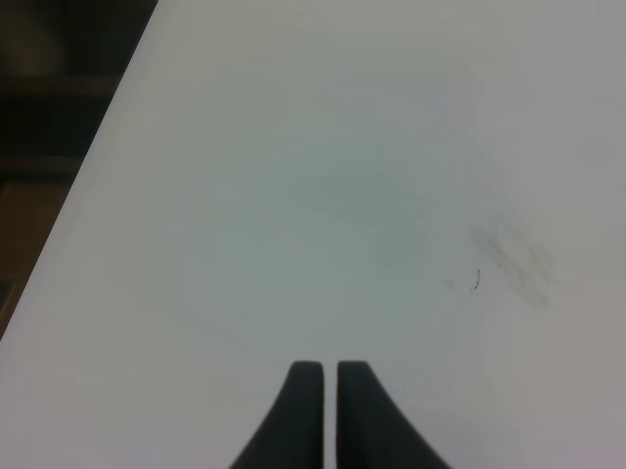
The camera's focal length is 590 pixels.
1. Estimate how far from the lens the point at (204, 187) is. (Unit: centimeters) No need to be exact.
~43 cm
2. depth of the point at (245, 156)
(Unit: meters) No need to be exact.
~0.44 m
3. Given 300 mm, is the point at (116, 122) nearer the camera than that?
no
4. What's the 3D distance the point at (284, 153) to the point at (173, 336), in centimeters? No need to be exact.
~15 cm
